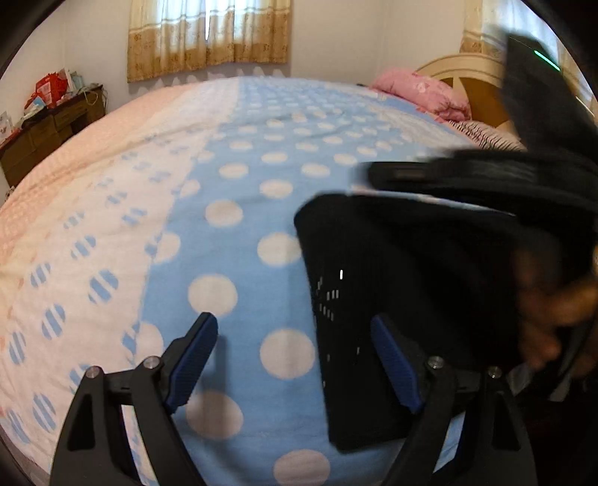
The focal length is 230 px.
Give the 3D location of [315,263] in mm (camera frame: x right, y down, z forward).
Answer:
(16, 6, 147)

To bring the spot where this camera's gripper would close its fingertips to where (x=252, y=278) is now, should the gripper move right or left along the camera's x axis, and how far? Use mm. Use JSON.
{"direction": "left", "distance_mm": 25}

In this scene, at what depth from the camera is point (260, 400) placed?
10.1cm

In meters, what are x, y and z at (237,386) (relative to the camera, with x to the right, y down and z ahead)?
(-0.028, 0.070, 0.105)

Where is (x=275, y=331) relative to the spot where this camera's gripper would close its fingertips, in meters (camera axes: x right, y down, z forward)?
(-0.009, 0.009, -0.005)

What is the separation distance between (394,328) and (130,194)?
266 millimetres

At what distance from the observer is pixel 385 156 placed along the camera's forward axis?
0.315m

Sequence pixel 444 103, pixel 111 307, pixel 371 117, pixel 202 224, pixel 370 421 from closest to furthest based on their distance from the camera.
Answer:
pixel 370 421 < pixel 111 307 < pixel 202 224 < pixel 371 117 < pixel 444 103

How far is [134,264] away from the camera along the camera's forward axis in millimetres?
139

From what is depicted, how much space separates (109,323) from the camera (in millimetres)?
108

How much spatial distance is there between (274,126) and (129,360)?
39.9cm

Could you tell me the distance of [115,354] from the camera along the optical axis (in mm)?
97

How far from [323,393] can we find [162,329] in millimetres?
97

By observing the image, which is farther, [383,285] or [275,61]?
[275,61]

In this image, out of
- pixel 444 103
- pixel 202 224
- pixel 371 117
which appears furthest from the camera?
pixel 444 103

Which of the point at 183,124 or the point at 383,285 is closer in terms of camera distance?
the point at 383,285

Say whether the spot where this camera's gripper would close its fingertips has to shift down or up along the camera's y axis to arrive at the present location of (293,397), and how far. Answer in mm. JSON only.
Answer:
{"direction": "down", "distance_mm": 40}

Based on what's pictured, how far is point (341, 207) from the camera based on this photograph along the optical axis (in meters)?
0.168

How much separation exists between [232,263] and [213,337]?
0.058m

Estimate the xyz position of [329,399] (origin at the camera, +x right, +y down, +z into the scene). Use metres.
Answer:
(0.019, 0.074, 0.099)

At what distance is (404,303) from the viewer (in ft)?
0.400

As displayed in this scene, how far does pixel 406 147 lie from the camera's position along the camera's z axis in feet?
1.193

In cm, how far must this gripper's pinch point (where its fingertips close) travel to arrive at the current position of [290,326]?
0.7

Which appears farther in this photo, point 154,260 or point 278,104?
point 278,104

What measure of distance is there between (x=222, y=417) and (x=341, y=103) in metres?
0.739

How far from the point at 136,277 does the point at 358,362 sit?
15.0 cm

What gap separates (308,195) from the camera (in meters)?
0.216
